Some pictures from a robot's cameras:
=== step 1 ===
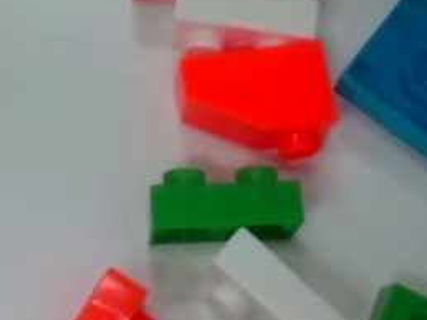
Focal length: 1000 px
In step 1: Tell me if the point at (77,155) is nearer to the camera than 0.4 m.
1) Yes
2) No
1
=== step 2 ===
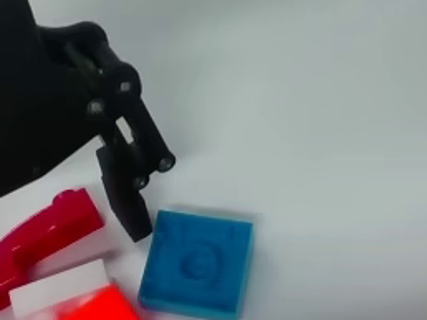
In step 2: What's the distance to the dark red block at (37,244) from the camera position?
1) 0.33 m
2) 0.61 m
1
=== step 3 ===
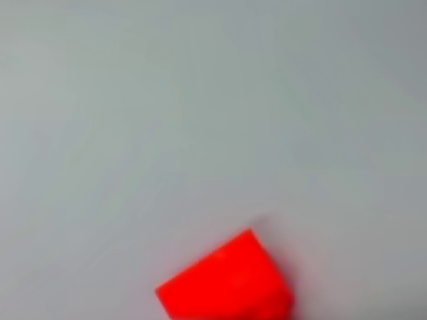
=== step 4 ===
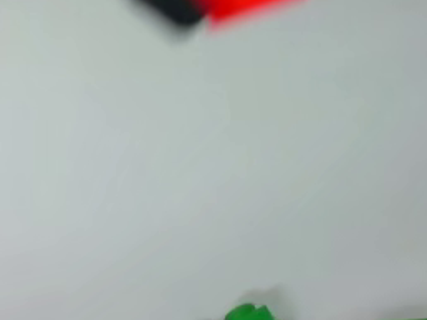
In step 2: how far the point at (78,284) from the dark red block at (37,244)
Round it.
0.02 m
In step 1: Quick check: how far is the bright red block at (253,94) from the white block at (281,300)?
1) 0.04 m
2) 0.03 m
1
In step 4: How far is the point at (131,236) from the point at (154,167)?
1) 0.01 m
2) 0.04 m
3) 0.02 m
3
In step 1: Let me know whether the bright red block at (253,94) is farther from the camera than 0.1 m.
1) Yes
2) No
1
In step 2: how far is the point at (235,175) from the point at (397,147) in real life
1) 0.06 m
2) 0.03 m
1
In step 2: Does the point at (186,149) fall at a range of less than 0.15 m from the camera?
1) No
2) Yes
1
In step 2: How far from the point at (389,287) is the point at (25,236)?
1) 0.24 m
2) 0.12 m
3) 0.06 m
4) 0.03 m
2
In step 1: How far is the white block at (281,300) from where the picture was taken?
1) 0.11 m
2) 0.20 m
2
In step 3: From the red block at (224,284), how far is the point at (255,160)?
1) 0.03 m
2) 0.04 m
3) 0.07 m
2
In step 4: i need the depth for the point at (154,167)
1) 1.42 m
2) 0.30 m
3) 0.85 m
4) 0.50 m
2
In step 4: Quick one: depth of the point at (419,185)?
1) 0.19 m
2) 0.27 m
2
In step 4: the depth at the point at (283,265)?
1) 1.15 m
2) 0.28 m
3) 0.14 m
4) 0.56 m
2
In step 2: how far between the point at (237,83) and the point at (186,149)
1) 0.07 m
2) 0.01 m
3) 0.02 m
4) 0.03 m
4
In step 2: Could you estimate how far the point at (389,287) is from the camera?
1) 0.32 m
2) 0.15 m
1
